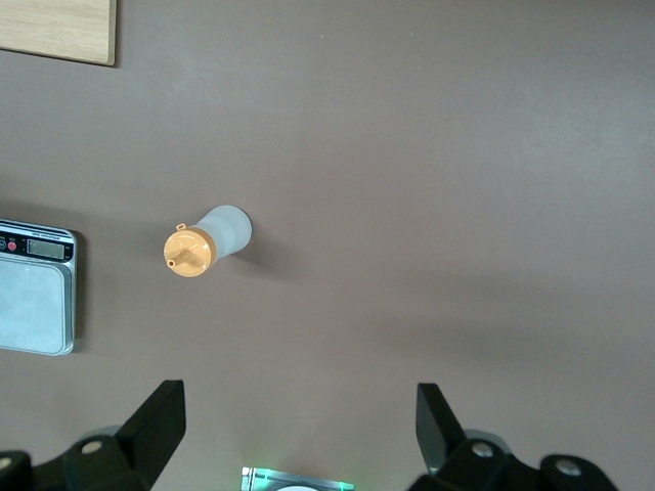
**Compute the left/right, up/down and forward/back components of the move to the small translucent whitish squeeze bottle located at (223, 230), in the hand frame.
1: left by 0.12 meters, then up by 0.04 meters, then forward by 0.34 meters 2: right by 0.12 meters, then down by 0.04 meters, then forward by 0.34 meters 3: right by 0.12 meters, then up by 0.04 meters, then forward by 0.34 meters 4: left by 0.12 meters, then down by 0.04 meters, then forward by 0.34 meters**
1

